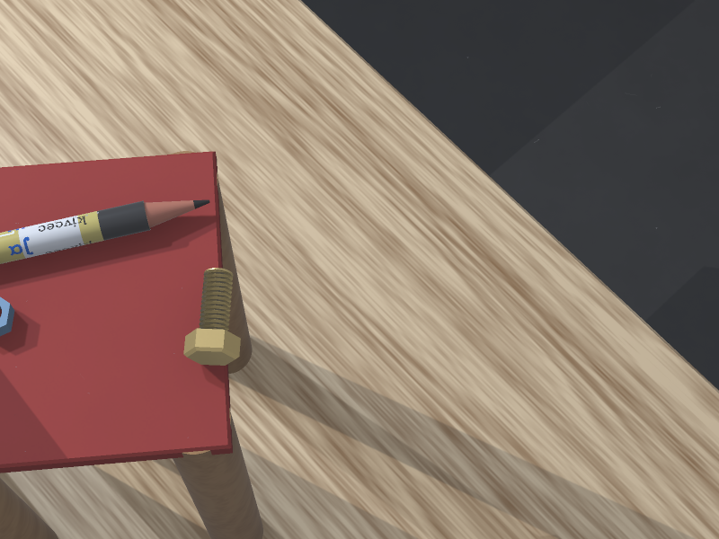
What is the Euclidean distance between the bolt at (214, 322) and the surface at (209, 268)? That's roughly 2.8 cm.
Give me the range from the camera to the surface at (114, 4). The depth is 69.6 cm.
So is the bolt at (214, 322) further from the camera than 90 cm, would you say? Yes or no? No
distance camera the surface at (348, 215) Somewhere near 64.9 cm.
